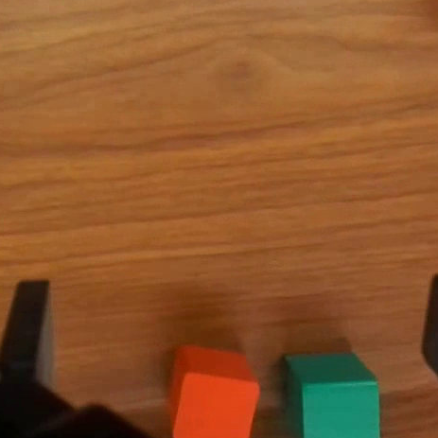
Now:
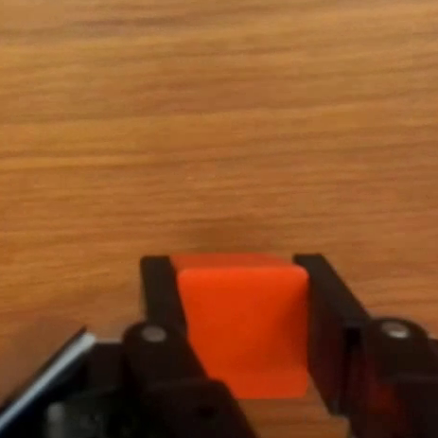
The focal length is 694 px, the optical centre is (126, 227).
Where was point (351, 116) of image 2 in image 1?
[413, 207]
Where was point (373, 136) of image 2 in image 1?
[431, 223]
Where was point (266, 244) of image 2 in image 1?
[341, 315]
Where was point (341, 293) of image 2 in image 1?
on the gripper
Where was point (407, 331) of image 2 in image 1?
on the gripper
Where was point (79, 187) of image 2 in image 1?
[179, 275]
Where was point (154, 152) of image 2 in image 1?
[244, 243]
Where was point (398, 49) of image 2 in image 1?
out of view
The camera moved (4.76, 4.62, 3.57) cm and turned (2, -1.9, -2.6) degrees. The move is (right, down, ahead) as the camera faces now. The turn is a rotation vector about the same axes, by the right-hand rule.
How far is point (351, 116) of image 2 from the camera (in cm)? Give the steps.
Match in image 1: (413, 207)
Lens distortion: small
Corrected for the turn = (413, 207) rotated by (-2, 1.9, 2.6) degrees = (440, 245)
Shift in y = 245 − 116 = 129 px
Pixels from centre = 245 − 227 = 18 px
Depth = (focal length × move down − pixels from centre × move ahead) / shift = (694 × 4.62 − 18 × 3.57) / 129 = (3206.28 − 64.26) / 129 = 3142.02 / 129 = 24.4 cm
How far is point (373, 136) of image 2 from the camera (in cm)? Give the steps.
Match in image 1: (431, 223)
Lens distortion: small
Corrected for the turn = (431, 223) rotated by (-2, 1.9, 2.6) degrees = (458, 262)
Shift in y = 262 − 136 = 126 px
Pixels from centre = 262 − 227 = 35 px
Depth = (focal length × move down − pixels from centre × move ahead) / shift = (694 × 4.62 − 35 × 3.57) / 126 = (3206.28 − 124.95) / 126 = 3081.33 / 126 = 24.5 cm
